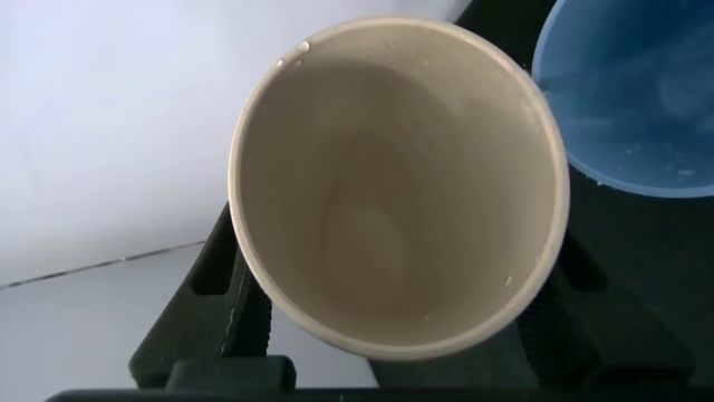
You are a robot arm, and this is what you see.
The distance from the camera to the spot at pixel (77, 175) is twenty-six centimetres.
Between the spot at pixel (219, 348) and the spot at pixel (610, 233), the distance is twenty-three centimetres.
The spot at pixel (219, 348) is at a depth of seven centimetres.
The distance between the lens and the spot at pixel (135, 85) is twenty-three centimetres.
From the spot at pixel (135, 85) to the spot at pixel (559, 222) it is twenty-six centimetres.
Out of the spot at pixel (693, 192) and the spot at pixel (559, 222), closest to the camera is the spot at pixel (559, 222).
